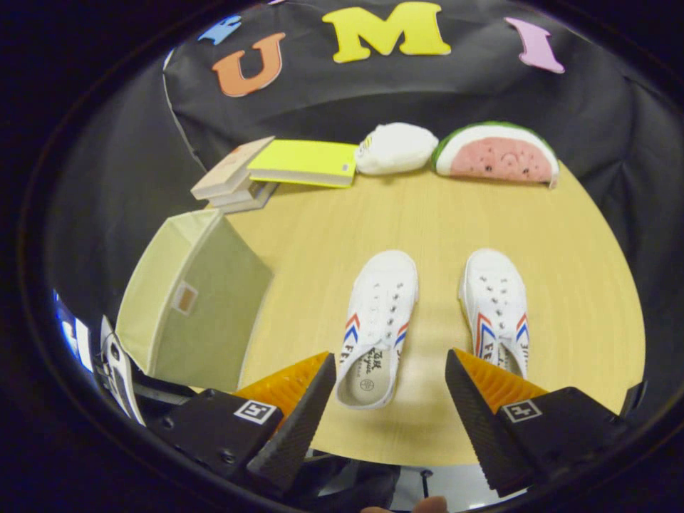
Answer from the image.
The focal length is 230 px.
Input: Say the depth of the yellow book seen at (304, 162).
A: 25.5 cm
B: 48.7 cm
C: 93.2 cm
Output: B
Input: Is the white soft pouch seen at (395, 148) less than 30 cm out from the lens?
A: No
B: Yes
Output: A
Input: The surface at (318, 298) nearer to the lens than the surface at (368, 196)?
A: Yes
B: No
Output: A
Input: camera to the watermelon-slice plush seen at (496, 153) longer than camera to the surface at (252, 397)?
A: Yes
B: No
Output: A
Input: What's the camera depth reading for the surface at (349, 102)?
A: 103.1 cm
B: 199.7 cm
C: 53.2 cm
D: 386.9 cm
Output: C
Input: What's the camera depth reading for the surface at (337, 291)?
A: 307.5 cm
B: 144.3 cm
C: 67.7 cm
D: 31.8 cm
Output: D
